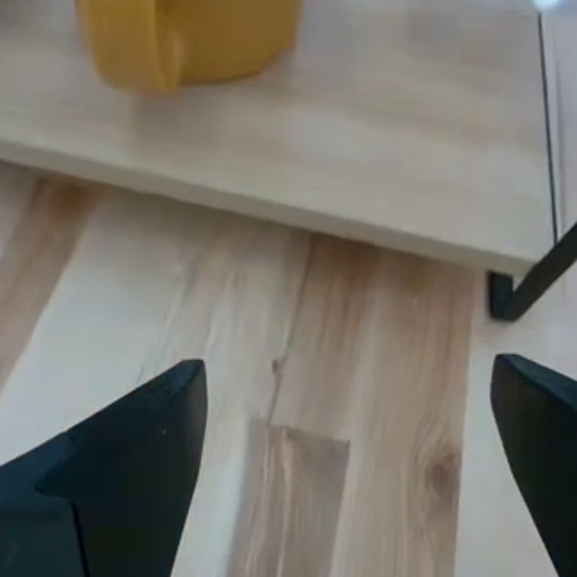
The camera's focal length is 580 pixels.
* **sideways move to the yellow-orange mug near [191, 18]:** left: 0.048 m
* **TCP to the yellow-orange mug near [191, 18] along tool axis:** 0.130 m
* **gripper-frame up/down to the yellow-orange mug near [191, 18]:** up: 0.074 m
